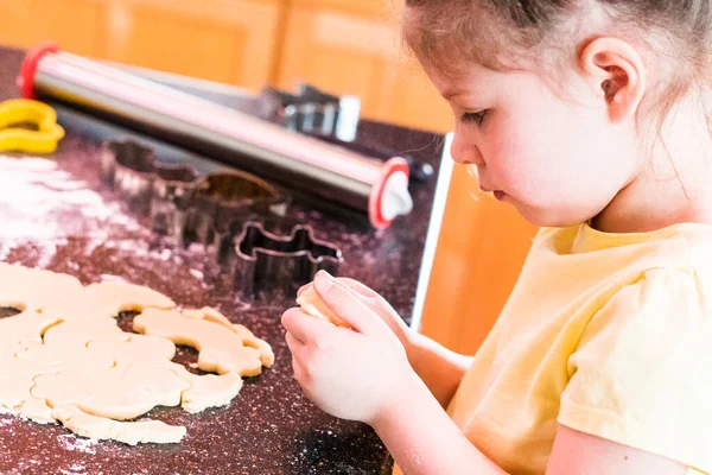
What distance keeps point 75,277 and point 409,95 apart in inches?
94.7

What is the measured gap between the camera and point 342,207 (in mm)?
1215

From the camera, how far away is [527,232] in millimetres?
1132

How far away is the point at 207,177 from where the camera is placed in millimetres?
1207

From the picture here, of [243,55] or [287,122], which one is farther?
[243,55]

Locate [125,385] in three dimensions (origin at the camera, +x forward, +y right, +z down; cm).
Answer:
(72, -19, 12)

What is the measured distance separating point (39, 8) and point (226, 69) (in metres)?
0.70

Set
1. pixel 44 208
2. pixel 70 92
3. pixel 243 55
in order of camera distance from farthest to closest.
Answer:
1. pixel 243 55
2. pixel 70 92
3. pixel 44 208

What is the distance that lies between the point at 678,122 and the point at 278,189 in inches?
26.6

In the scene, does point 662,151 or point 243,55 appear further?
point 243,55

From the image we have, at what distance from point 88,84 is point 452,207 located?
595 mm

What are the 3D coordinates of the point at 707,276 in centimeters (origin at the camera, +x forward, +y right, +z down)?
(60, 24, 3)

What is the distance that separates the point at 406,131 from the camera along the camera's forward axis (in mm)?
1770

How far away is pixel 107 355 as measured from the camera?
30.0 inches

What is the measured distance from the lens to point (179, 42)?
3.28m

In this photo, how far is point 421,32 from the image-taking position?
67 cm

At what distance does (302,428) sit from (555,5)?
1.25ft

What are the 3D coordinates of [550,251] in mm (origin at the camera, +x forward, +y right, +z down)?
(806, 176, 12)

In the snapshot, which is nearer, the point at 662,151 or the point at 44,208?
the point at 662,151

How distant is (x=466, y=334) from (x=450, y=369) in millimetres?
320

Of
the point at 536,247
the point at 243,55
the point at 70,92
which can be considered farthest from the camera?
the point at 243,55

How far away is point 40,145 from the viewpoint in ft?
4.19

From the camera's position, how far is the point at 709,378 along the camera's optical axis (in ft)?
1.87
